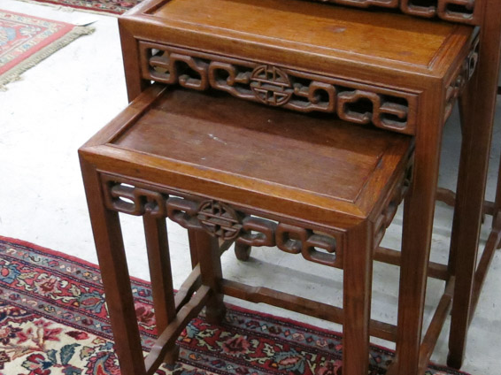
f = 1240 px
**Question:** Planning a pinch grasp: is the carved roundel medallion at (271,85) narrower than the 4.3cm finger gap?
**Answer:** Nope

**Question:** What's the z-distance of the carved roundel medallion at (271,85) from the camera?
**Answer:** 154.2cm

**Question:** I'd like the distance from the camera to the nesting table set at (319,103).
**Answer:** 152.8cm

